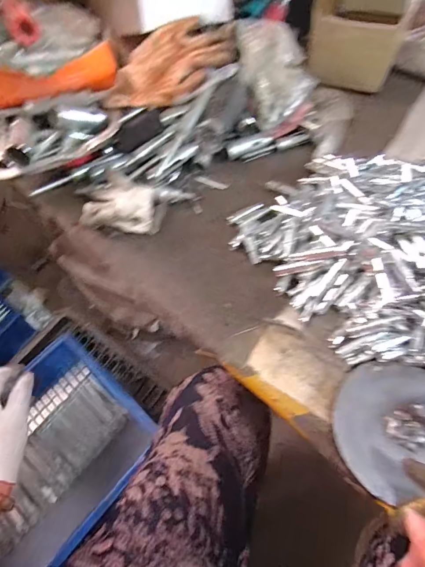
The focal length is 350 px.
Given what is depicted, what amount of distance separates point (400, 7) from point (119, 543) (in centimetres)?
88.8

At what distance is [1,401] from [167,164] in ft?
1.195

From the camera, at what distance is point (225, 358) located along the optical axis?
35.5 centimetres

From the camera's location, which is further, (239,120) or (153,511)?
(239,120)

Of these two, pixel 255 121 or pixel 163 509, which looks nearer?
pixel 163 509

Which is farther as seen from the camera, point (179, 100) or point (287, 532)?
point (287, 532)

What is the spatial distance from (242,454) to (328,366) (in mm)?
156

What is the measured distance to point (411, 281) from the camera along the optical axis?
13.99 inches

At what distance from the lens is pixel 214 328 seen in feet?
1.226

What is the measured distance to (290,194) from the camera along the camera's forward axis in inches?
18.16

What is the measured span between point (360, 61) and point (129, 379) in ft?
2.227

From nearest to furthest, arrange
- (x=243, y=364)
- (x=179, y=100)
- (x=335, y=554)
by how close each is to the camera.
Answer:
(x=243, y=364), (x=179, y=100), (x=335, y=554)

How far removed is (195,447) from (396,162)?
1.474 feet

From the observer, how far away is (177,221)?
1.466 feet

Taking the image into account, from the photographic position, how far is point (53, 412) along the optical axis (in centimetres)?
58.2

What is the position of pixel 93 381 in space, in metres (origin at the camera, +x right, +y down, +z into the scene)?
(-0.206, 0.168, 0.602)

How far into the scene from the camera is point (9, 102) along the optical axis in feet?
1.434

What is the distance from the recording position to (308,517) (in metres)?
0.752

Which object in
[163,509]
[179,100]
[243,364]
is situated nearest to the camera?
[243,364]

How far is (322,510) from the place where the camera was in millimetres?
745

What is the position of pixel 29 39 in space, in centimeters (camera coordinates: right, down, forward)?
(-22.6, -30.1, 43.0)

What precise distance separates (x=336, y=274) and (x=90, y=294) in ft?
2.189

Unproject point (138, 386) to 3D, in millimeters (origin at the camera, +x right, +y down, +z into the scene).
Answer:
(-142, 197, 669)
